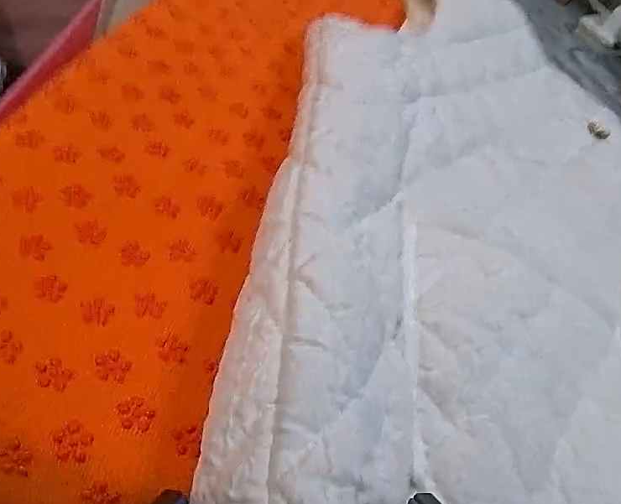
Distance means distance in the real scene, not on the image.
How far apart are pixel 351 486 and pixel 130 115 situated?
0.191 metres

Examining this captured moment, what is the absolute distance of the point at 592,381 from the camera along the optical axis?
253 mm

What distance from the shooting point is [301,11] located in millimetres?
417

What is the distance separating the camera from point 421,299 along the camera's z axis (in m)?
0.228

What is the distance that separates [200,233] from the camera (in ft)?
0.769

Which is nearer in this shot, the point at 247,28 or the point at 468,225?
the point at 468,225

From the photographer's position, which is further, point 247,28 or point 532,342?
point 247,28

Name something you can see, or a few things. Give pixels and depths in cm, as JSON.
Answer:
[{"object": "white quilted jacket", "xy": [520, 274], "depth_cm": 27.3}, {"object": "orange flower-patterned cloth", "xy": [75, 274], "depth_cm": 19.8}]

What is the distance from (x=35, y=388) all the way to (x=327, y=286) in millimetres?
94

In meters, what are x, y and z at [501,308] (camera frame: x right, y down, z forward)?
(0.078, 0.022, 0.248)

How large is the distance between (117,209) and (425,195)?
13.3cm

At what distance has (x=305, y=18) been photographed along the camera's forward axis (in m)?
0.412

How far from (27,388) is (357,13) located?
389mm

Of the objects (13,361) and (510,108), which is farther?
(510,108)

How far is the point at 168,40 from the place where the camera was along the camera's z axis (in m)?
0.319

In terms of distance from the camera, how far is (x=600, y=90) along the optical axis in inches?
27.90

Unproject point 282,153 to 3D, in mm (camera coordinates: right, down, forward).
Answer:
(-13, -46, 292)

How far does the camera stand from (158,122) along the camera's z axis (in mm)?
269
